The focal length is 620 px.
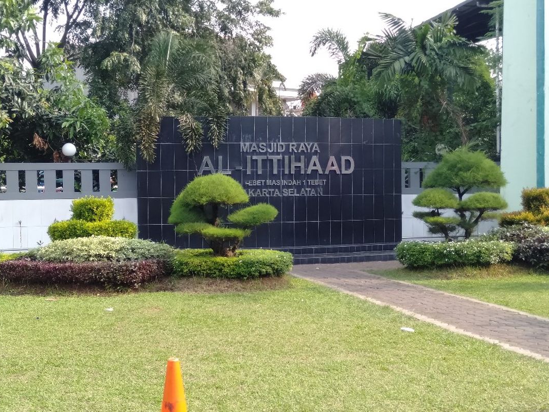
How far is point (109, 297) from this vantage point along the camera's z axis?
351 inches

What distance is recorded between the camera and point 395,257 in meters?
13.2

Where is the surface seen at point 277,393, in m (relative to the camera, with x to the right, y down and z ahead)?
(0.02, 1.47, 4.84)

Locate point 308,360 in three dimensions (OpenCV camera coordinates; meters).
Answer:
(0.31, 1.43, 5.73)

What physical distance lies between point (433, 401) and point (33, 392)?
3.09 m

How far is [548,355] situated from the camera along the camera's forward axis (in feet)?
19.7

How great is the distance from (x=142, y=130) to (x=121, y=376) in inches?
321

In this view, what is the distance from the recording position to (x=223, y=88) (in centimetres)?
1969

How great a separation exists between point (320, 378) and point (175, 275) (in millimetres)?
4999

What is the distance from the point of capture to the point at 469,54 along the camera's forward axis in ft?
55.3

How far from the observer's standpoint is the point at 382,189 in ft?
46.2

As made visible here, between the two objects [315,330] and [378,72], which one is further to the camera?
[378,72]

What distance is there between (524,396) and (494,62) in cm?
1836

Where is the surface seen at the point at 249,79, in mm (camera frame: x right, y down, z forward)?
(-866, -4336, 21159)

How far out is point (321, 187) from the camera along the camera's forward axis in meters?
13.6

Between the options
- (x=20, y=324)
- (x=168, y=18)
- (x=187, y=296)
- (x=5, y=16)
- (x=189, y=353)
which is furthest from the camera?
(x=168, y=18)

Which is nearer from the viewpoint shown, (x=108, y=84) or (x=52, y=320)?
(x=52, y=320)

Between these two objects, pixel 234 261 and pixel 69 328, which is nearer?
pixel 69 328

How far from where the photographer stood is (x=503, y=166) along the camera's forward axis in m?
16.2

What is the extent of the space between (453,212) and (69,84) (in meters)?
9.73

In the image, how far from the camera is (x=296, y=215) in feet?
44.2

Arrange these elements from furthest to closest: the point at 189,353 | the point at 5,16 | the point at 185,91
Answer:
the point at 185,91
the point at 5,16
the point at 189,353

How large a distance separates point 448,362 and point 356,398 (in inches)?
53.2
